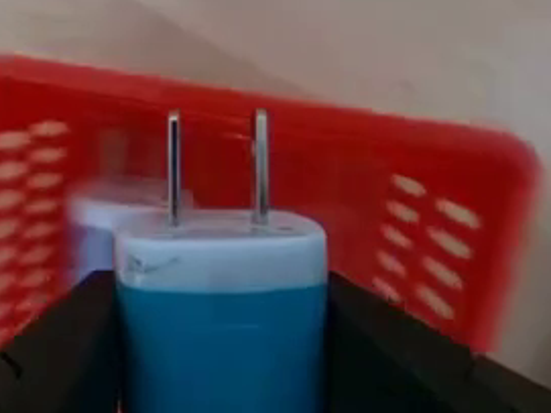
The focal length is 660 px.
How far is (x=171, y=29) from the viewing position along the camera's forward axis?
0.586ft

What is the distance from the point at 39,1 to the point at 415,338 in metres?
0.14

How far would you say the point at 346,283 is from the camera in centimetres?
10.3

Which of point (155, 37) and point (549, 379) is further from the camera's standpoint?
point (549, 379)

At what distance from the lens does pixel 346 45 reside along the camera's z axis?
0.18 m

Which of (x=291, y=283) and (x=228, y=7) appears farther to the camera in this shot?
(x=228, y=7)

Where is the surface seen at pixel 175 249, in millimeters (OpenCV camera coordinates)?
(-13, 6, 85)

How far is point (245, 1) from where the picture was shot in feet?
0.59

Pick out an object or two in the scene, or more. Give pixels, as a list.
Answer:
- red basket (35,202)

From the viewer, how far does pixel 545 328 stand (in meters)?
0.21

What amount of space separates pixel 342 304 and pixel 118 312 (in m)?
0.03

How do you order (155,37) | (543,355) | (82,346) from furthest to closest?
1. (543,355)
2. (155,37)
3. (82,346)

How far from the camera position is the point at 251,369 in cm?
8.8

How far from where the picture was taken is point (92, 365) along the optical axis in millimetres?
73

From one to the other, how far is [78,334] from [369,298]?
41 millimetres

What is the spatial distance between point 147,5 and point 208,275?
0.375 feet

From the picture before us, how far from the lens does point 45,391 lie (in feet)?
0.21

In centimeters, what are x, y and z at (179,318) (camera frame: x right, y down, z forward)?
(-1.3, 1.4, 8.5)
